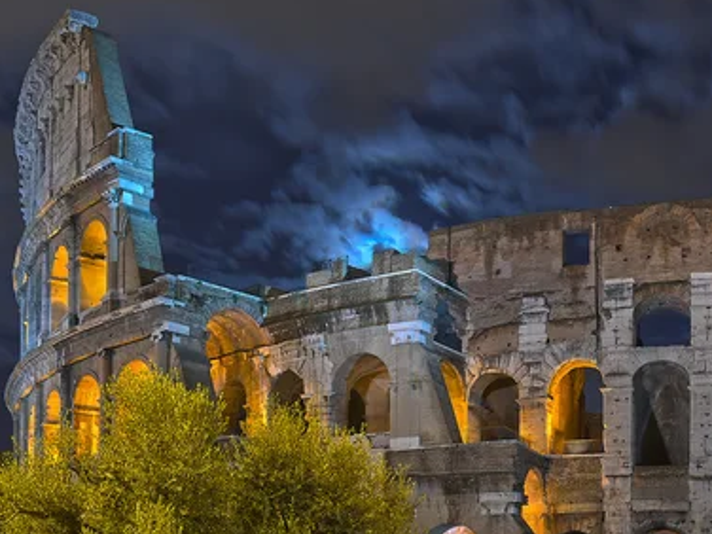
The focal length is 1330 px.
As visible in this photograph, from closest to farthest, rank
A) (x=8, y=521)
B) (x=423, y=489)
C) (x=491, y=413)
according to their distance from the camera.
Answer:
(x=8, y=521)
(x=423, y=489)
(x=491, y=413)

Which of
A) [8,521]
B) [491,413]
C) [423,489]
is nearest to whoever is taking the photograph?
[8,521]

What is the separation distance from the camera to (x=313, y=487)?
25.0 m

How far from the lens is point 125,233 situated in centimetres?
3769

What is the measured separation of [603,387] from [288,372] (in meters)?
8.99

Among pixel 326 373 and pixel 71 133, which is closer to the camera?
pixel 326 373

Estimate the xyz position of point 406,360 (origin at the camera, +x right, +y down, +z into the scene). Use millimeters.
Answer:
(1282, 2392, 33895)

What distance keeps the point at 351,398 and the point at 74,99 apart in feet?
43.9

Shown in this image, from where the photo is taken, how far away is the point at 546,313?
3593 centimetres

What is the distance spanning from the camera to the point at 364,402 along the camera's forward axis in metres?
39.7

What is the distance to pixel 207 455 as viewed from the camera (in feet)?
80.9

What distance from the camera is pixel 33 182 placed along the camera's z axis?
4865 cm

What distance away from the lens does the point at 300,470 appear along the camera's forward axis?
81.8 ft

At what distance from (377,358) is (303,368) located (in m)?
2.54

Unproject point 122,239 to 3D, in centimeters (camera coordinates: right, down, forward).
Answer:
(-657, -78, 3770)

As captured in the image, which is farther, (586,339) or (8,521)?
(586,339)

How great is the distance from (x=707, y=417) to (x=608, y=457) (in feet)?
8.92

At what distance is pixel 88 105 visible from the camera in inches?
1645

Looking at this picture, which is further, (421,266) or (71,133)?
(71,133)

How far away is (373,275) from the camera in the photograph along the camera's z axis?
115 feet

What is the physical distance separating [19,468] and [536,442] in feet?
45.3

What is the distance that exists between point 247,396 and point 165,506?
15.1m

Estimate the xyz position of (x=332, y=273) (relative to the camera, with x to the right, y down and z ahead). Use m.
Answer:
(-0.65, 0.18, 36.70)
